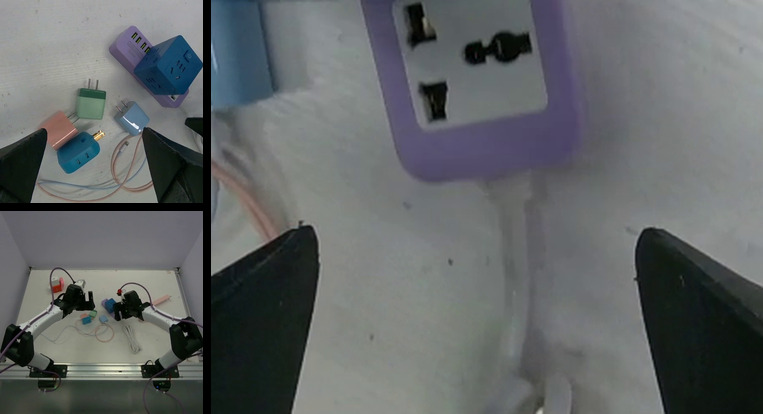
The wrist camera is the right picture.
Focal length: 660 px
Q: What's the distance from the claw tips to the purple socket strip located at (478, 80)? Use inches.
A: around 1.6 in
